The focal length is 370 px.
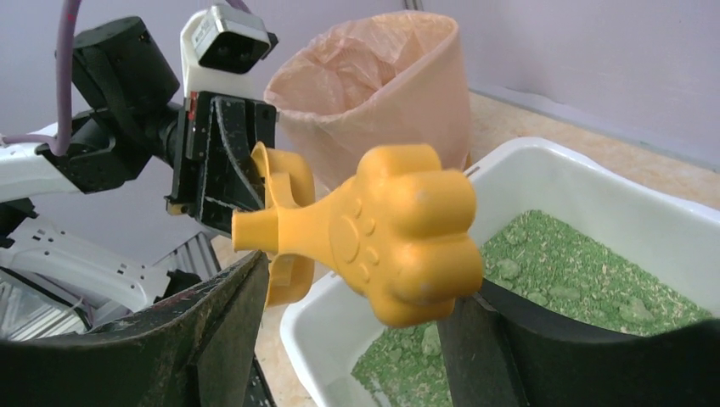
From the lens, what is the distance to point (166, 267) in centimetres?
83.9

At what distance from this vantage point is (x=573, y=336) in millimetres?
62

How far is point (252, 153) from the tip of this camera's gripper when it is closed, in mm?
148

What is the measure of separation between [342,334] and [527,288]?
10.07 inches

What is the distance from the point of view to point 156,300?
1.762 feet

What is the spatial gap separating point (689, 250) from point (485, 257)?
0.752 ft

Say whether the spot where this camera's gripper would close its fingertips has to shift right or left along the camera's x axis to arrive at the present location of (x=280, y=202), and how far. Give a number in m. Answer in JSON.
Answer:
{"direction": "left", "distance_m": 0.033}

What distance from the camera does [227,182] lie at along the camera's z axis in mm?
280

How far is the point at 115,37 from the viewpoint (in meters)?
0.27

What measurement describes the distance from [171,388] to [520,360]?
0.07m

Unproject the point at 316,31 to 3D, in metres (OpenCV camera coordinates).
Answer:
(-0.098, -0.387, 0.811)

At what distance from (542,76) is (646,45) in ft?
0.66

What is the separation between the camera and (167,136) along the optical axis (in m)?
0.30

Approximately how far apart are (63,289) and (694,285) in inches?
42.22

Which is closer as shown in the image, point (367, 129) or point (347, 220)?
point (347, 220)

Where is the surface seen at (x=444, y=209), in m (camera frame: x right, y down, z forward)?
(0.016, 0.001, 0.070)

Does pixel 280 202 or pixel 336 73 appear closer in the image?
pixel 280 202

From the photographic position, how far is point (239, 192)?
0.27m

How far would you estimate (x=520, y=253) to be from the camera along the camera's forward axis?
524 mm

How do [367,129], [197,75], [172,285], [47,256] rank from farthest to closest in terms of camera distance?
1. [172,285]
2. [47,256]
3. [367,129]
4. [197,75]

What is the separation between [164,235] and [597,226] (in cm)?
84.6

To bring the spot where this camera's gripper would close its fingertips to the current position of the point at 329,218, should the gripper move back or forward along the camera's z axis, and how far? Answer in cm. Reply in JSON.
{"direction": "back", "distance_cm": 4.7}

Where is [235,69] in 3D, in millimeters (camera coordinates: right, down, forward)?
(-95, -105, 280)

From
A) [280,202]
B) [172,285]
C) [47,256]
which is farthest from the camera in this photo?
[172,285]

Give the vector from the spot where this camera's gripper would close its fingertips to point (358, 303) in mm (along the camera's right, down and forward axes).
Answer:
(2, 108, 337)

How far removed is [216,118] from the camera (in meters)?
0.26

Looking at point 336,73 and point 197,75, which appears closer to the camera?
point 197,75
